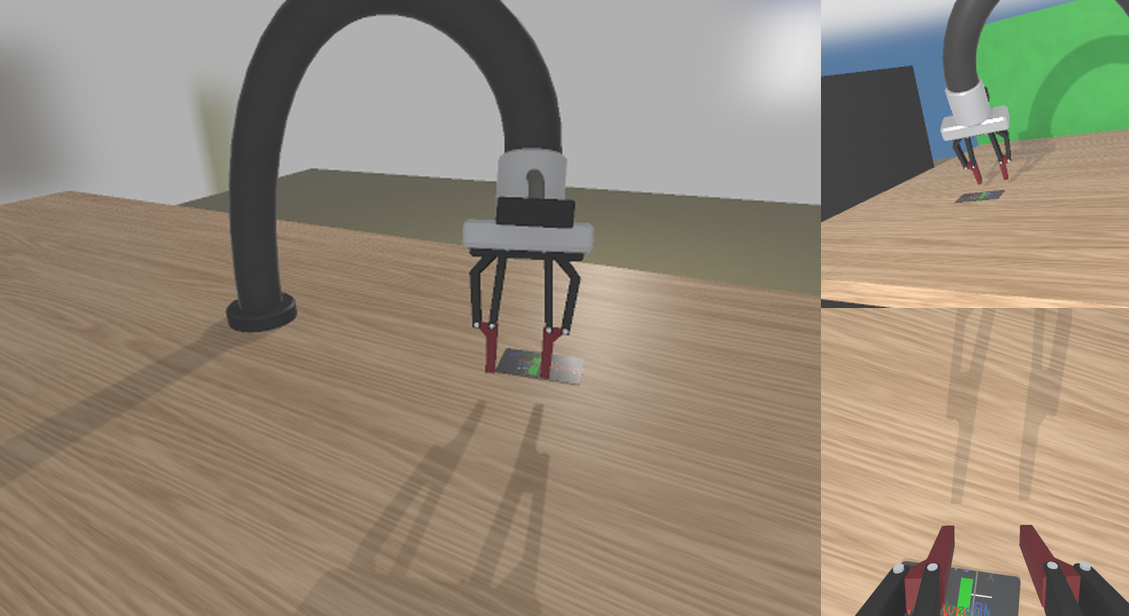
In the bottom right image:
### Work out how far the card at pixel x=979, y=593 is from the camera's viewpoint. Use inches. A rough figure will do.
about 6 in

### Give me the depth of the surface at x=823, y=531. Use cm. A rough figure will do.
about 16 cm

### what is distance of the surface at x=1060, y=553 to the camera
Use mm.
about 154 mm

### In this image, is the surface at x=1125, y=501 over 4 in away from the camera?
yep

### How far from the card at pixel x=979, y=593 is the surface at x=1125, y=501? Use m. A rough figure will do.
about 0.13 m

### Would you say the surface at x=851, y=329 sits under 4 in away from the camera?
nope

